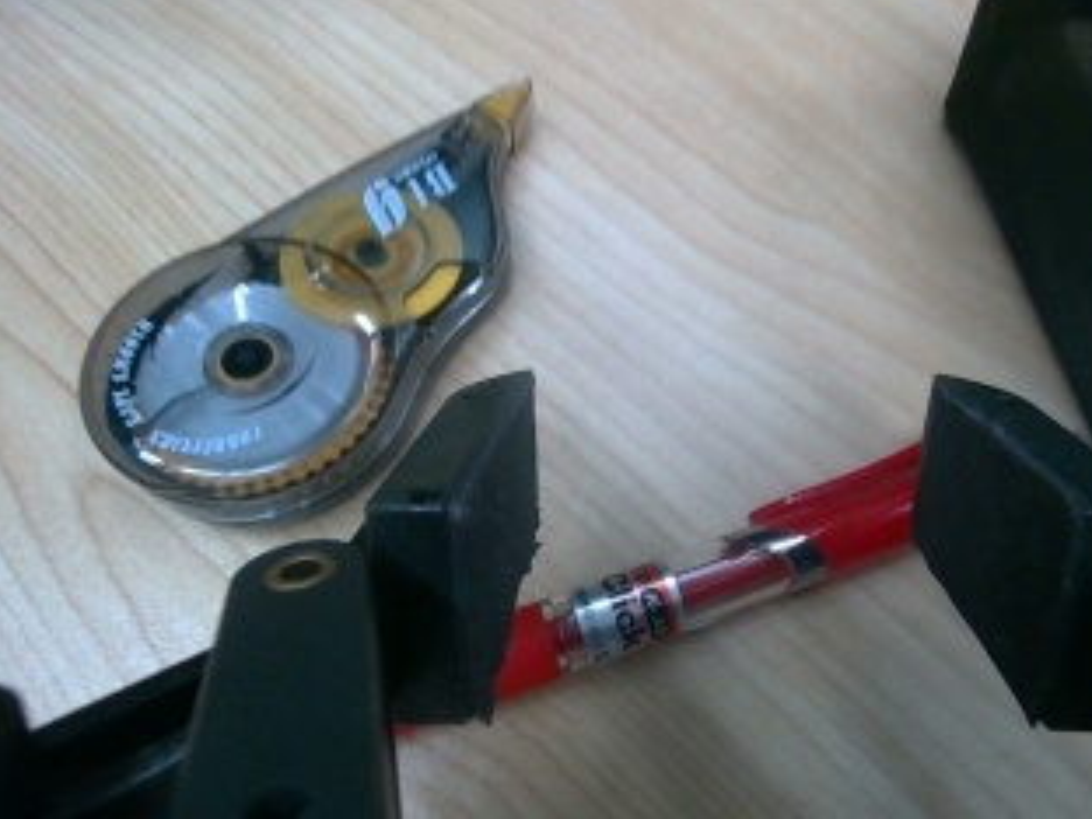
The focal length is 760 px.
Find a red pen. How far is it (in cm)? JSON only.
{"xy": [831, 530], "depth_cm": 12.2}
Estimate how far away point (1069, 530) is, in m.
0.068
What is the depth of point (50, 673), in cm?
11.0
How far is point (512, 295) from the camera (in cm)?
14.6
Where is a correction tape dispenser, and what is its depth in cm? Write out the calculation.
Pixel: (264, 351)
Edge pixels: (110, 457), (503, 249)
Size in pixels = sqrt((503 - 110)^2 + (457 - 249)^2) = 445 px
Physical size ≈ 6.9 cm
Depth = focal length * physical size / size in pixels = 760 * 6.9 / 445 = 11.8 cm
